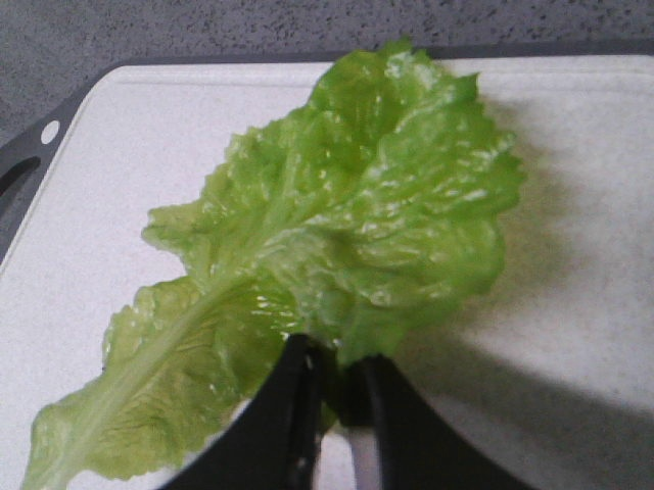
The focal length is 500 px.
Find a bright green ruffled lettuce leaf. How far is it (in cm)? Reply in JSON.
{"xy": [343, 227], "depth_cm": 12.2}
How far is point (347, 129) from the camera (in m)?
0.128
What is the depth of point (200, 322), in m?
0.127
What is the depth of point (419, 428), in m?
0.074
